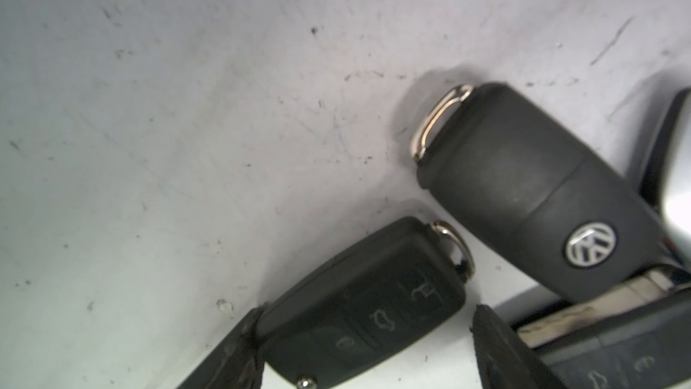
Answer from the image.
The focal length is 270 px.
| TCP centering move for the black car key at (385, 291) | 0 inches right / 1 inch up |
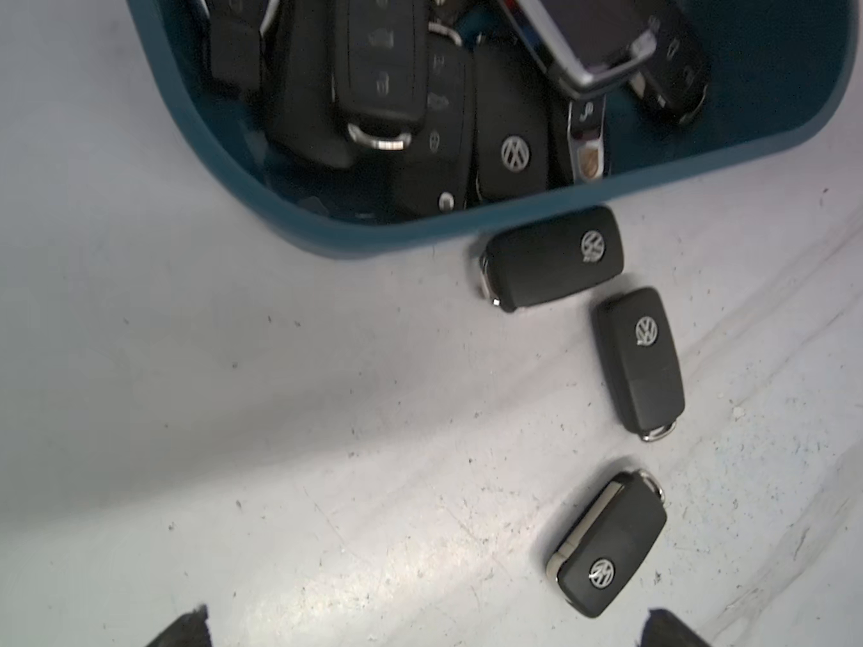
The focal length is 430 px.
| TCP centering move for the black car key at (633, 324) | 4 inches right / 1 inch up |
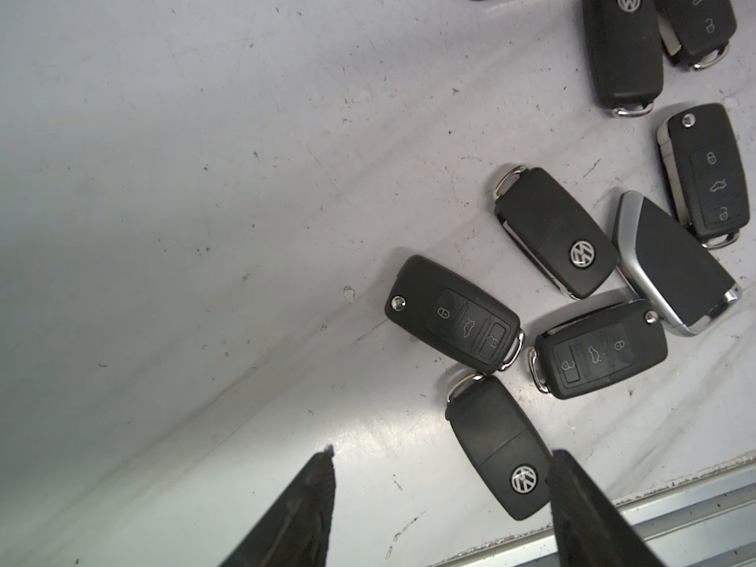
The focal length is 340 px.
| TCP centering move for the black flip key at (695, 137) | 5 inches right / 3 inches up |
